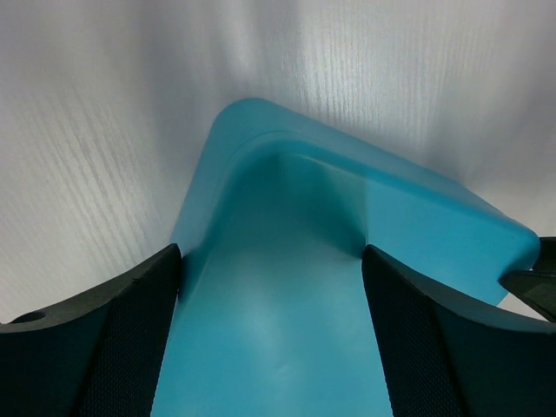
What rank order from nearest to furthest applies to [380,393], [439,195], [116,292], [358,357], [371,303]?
1. [116,292]
2. [371,303]
3. [439,195]
4. [358,357]
5. [380,393]

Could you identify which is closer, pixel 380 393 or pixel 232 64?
pixel 232 64

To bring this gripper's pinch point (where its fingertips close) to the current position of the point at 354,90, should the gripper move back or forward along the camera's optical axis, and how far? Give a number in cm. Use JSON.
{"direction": "forward", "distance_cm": 2.6}

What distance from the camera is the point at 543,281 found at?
173 millimetres

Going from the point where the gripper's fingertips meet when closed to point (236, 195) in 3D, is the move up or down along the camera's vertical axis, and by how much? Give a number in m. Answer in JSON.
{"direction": "up", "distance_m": 0.023}

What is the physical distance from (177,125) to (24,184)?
0.08 m

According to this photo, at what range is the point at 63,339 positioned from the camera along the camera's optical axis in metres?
0.06

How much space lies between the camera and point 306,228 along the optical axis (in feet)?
0.43

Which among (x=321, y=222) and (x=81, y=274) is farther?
(x=81, y=274)

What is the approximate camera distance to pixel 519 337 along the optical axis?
51 mm

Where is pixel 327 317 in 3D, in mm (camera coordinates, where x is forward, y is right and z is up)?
(157, 22, -49)

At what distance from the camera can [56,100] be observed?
0.14 metres

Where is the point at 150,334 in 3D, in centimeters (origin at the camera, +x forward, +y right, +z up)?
(10.6, -4.0, -3.9)

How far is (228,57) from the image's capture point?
0.15 metres

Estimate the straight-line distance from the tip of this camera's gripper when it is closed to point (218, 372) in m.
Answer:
0.06

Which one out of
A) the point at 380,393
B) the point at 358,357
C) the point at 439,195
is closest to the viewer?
the point at 439,195

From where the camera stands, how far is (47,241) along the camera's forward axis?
175mm

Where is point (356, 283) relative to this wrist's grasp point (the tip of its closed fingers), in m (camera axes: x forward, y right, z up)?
(0.003, 0.038, -0.014)

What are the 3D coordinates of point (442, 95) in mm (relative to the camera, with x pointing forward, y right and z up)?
(190, 92, 64)

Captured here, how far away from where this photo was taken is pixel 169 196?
0.590 feet

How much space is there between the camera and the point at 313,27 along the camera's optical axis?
0.15 meters

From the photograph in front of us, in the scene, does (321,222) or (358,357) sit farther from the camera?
(358,357)

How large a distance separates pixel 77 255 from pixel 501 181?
0.27 meters

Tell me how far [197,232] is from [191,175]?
0.05m

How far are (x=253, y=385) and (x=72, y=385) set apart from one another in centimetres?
11.6

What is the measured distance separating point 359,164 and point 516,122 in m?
0.15

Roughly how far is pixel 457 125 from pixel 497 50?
43 mm
